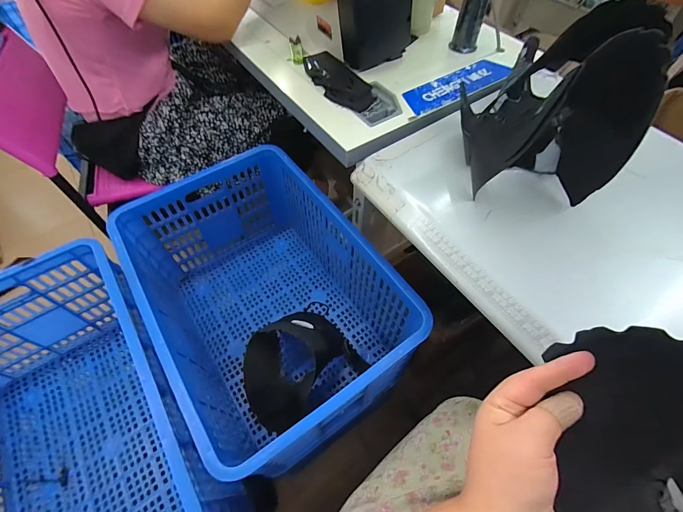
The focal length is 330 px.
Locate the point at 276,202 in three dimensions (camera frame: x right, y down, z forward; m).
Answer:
(-0.185, -0.151, 0.941)

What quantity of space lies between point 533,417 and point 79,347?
985 mm

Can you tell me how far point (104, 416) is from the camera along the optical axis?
74.5cm

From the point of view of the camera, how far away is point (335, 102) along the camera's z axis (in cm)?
62.4

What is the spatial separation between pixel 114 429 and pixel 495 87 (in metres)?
1.035

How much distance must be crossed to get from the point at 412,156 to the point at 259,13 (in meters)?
0.609

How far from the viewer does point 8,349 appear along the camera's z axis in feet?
2.389

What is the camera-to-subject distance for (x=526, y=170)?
0.552m

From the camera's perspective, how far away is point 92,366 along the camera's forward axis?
2.622ft

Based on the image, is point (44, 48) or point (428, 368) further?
point (428, 368)

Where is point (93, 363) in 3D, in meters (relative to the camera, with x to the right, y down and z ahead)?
(-0.600, 0.260, 0.804)

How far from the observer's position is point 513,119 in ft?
1.465

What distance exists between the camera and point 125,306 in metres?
0.589

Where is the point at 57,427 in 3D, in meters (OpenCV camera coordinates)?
(-0.628, 0.379, 0.733)

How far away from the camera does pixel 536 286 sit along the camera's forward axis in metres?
0.554

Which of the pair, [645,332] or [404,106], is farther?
[404,106]

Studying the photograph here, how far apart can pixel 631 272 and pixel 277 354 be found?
67.6cm

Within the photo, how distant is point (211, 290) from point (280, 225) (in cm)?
27.4

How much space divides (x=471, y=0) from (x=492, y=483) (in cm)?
80.5

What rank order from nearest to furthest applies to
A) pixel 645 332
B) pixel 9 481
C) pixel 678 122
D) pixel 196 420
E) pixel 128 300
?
pixel 645 332
pixel 196 420
pixel 128 300
pixel 9 481
pixel 678 122

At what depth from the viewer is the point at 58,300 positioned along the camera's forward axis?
713mm

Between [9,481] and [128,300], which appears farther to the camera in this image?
[9,481]

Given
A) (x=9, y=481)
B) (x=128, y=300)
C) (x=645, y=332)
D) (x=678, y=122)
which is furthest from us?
(x=678, y=122)
